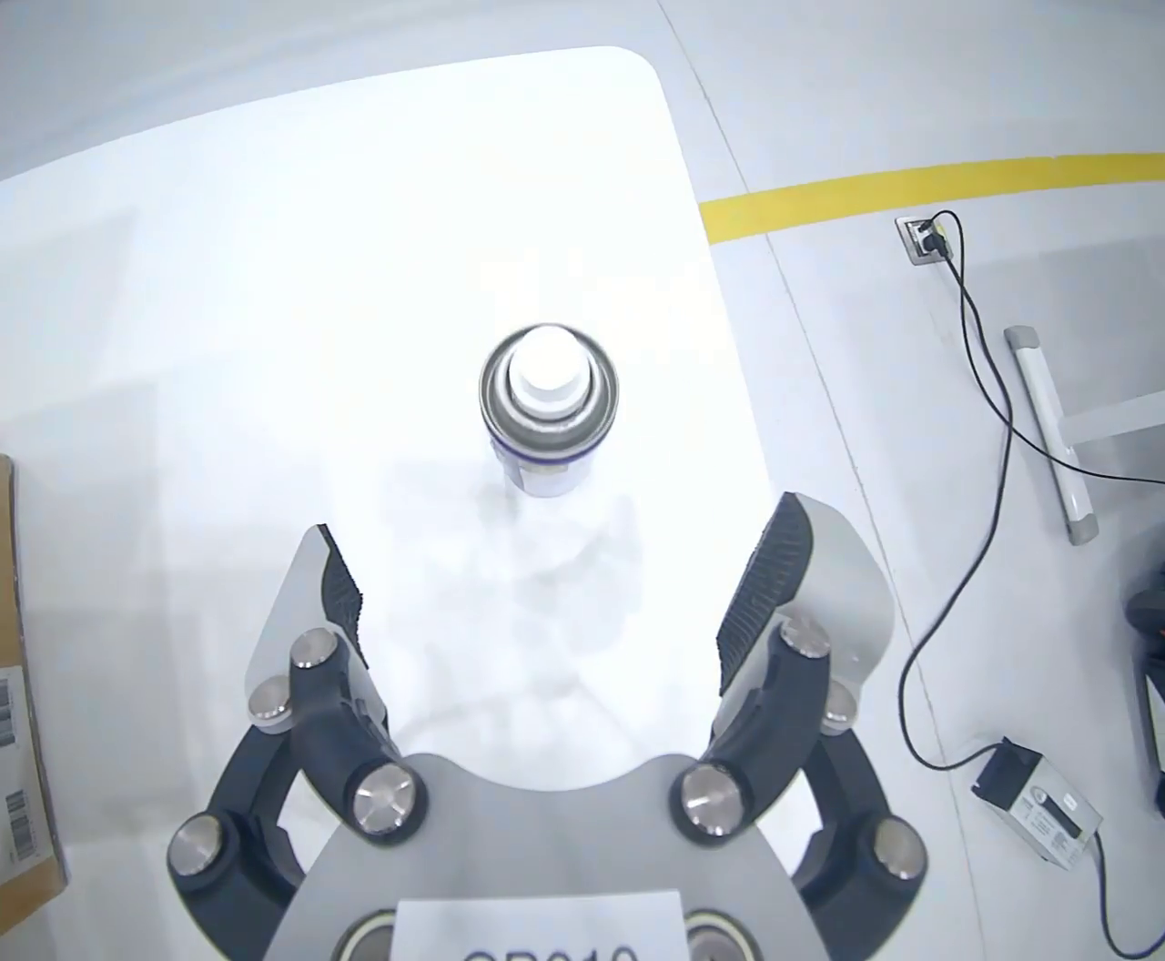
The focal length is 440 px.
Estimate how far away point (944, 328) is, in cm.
89.8
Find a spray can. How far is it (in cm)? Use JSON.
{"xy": [548, 389], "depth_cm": 12.7}
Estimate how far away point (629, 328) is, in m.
0.244
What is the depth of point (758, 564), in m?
0.094
